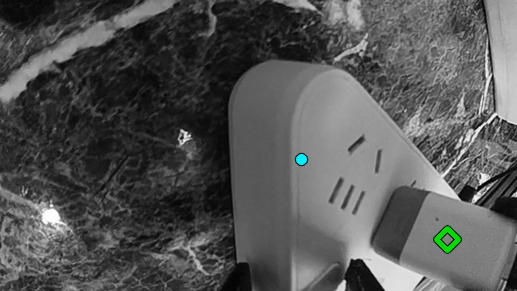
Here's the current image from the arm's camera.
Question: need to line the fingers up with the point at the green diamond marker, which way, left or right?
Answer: right

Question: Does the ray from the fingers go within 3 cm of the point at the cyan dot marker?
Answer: no

